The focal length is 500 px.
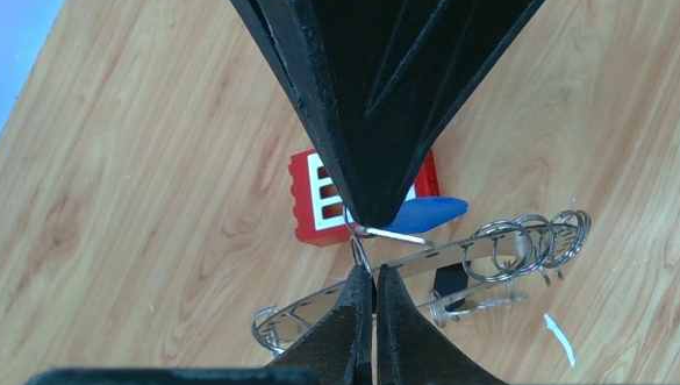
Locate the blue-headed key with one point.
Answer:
(426, 214)

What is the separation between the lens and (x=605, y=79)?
31.3cm

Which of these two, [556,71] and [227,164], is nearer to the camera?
[556,71]

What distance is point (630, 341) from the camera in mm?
274

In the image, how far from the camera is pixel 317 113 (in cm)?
11.2

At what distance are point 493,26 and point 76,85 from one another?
529mm

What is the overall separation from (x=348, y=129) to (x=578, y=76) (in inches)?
10.40

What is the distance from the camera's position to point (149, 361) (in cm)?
42.4

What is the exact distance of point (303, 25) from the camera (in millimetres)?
92

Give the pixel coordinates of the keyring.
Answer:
[484,250]

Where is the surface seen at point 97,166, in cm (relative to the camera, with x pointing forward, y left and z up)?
(50.1, 23.1, 2.4)

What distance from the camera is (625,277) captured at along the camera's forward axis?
282 millimetres

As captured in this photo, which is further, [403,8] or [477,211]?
[477,211]

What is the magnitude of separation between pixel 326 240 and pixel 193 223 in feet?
0.464

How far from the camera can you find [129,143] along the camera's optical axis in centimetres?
48.8

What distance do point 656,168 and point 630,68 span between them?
0.221ft

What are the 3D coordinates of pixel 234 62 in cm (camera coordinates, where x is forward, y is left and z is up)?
(45.4, 9.1, 11.3)

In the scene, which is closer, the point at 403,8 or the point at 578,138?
the point at 403,8

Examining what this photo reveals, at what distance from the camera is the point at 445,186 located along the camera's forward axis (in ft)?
1.123
